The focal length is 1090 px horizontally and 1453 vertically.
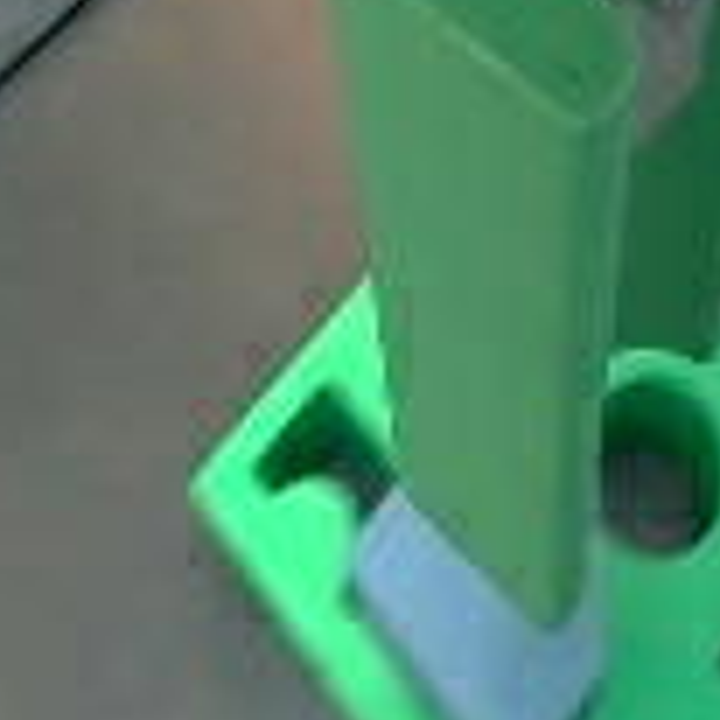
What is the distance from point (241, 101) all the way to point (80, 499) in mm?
156

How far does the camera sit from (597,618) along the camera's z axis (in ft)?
0.89

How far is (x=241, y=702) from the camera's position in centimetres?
43.3

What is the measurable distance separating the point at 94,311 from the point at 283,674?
0.15 m

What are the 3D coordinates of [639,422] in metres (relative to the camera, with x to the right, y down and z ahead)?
(0.111, 0.019, 0.424)

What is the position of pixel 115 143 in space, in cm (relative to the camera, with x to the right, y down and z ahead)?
(-11.3, -7.7, 52.5)

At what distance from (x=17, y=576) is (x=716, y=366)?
28.2cm

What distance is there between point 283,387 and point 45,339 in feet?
0.44

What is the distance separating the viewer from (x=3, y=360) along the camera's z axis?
0.49 meters

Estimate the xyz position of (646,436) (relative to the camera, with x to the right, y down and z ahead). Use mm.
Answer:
(116, 23, 432)

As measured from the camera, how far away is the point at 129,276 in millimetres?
500

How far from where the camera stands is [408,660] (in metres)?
0.28

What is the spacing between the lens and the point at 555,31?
0.374ft

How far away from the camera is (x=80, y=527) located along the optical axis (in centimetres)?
46.5

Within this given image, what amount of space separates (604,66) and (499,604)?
180 mm

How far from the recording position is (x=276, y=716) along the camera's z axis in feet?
1.41

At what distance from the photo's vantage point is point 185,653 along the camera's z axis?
1.452 feet
